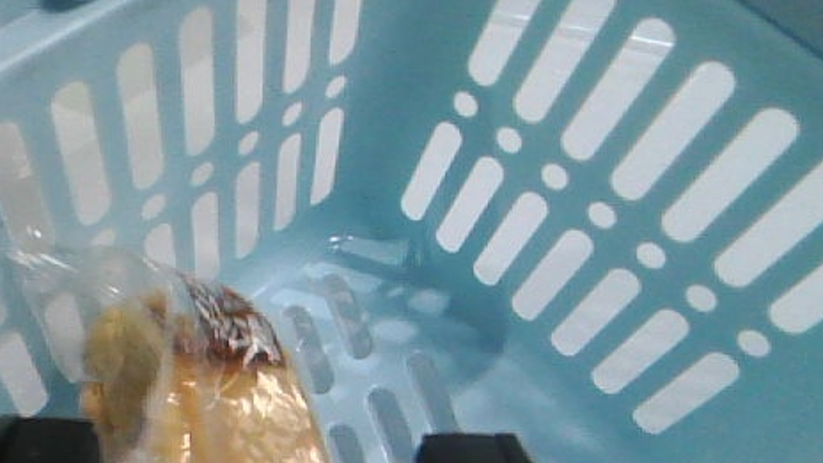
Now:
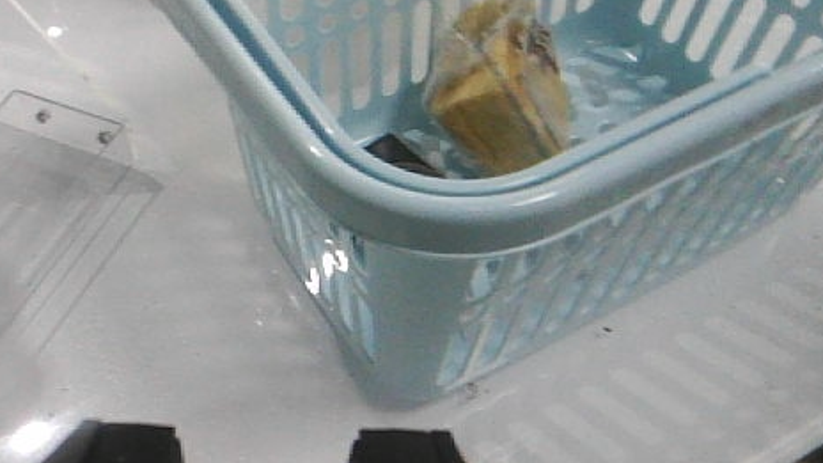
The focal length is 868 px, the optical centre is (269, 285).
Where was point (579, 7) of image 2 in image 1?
[314, 199]
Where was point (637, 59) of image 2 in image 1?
[404, 261]
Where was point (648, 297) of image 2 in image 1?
out of view
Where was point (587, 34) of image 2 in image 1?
[330, 228]
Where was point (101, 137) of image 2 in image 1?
out of view
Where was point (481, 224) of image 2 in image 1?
out of view
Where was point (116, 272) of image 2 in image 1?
out of view
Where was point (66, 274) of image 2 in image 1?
out of view
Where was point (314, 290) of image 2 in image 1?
out of view
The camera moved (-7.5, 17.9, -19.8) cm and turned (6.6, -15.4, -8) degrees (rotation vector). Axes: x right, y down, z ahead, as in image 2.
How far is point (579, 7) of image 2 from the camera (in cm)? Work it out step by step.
In image 1: (314, 199)
Lens distortion: small
With the camera's turn undone = (314, 199) rotated by (-6.6, 15.4, 8) degrees = (561, 322)
Shift in y = 322 - 7 = 315 px
Pixels from centre = 322 - 285 = 37 px
Depth = (focal length × move down - pixels from centre × move ahead) / shift = (868 × 17.9 - 37 × (-19.8)) / 315 = (15537.2 - (-732.6)) / 315 = 16269.8 / 315 = 51.7 cm
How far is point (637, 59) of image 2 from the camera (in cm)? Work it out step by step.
In image 1: (404, 261)
Lens distortion: small
With the camera's turn undone = (404, 261) rotated by (-6.6, 15.4, 8) degrees = (656, 402)
Shift in y = 402 - 59 = 343 px
Pixels from centre = 402 - 285 = 117 px
Depth = (focal length × move down - pixels from centre × move ahead) / shift = (868 × 17.9 - 117 × (-19.8)) / 343 = (15537.2 - (-2316.6)) / 343 = 17853.8 / 343 = 52.1 cm
